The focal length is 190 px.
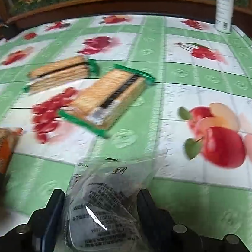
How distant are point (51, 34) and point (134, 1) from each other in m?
0.77

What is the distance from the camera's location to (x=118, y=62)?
0.28 metres

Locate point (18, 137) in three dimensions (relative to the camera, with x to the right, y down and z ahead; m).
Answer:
(-0.124, 0.011, 0.188)

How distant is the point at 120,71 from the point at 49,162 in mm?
139

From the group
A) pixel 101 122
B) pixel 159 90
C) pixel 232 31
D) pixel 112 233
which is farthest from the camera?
pixel 232 31

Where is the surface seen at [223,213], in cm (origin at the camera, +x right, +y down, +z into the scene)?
(8.1, 6.7, 12.2)

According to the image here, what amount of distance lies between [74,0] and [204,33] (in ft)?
3.26

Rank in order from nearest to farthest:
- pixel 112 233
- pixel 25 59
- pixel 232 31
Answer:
1. pixel 112 233
2. pixel 25 59
3. pixel 232 31

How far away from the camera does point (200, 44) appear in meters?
0.33

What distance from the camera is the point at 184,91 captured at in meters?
0.22

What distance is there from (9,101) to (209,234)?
300 millimetres

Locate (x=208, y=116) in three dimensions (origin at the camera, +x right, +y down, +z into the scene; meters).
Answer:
(0.093, -0.012, 0.194)

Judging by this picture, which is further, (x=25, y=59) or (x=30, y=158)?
(x=25, y=59)

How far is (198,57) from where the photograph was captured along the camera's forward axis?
11.34 inches

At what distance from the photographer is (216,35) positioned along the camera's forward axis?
375 mm

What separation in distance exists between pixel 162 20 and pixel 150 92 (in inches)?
13.06

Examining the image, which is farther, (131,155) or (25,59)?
(25,59)

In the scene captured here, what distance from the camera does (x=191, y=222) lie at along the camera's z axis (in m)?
0.12

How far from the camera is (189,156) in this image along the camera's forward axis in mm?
160

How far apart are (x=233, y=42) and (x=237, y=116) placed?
26.3 cm

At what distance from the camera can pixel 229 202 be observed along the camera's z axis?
12.8 centimetres

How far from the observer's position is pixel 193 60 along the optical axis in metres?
0.28
